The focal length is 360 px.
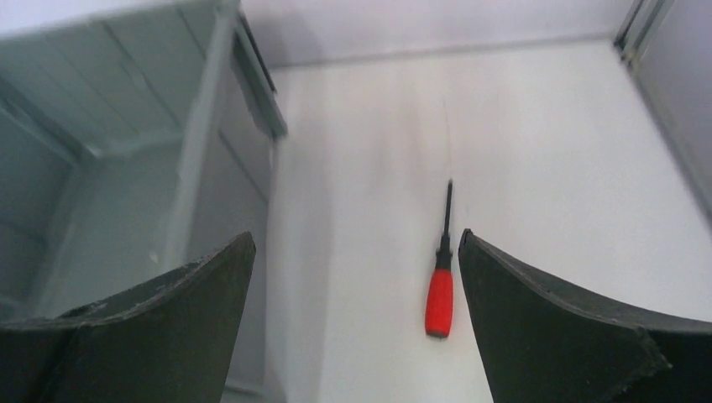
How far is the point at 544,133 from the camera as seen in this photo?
40.7 centimetres

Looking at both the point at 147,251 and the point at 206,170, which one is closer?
the point at 206,170

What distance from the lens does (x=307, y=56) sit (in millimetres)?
544

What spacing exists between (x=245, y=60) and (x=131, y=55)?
5.69 inches

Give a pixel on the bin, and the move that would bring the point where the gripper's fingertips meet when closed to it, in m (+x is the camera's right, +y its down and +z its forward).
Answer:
(210, 151), offset (-0.101, -0.051, 0.099)

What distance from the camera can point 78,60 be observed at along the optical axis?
38.3 cm

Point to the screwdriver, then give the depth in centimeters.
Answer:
(439, 300), 30.4 centimeters

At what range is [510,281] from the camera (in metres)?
0.098

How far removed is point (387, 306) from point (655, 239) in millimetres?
251

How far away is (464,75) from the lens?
47.8 centimetres

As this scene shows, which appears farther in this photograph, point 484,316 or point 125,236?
point 125,236

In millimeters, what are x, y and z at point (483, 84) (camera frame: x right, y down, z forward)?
(159, -151, 463)

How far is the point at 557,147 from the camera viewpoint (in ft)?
1.295

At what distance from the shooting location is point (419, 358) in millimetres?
301

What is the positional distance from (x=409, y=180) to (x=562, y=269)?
0.170 meters

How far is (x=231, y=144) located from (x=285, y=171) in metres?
0.139

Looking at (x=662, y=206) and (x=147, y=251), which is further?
(x=147, y=251)

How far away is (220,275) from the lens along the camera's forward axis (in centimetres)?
11.3

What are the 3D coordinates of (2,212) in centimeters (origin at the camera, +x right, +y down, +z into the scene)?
(-36.4, 1.1, 36.7)
